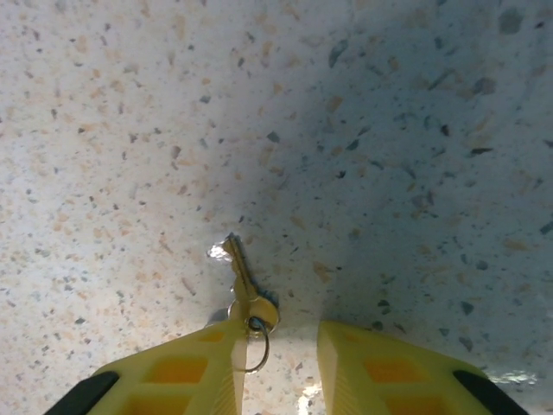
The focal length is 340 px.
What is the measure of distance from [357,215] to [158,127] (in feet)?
0.171

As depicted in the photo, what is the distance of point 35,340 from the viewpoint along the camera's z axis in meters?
0.136

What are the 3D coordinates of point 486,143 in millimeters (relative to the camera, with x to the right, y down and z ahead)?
(39, -13, 63)

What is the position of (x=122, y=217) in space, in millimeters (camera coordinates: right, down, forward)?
(-45, 2, 97)

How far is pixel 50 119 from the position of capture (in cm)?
9.2

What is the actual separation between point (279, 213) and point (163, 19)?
0.050m

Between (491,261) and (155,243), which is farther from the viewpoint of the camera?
(155,243)

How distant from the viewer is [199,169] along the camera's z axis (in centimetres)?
8.3

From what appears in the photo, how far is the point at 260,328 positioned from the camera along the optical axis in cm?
9.4

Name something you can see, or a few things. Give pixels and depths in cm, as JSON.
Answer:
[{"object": "key", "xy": [246, 290], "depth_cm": 9.0}, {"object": "bench", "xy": [130, 130], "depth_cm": 8.5}]

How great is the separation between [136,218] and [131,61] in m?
0.041

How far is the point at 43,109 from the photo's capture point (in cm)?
9.1

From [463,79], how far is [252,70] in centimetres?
4.0

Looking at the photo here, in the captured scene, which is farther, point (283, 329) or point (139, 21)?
point (283, 329)

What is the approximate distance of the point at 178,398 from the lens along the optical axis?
0.059 metres

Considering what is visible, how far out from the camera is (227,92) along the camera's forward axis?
7.4 cm

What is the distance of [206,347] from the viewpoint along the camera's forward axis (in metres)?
0.074
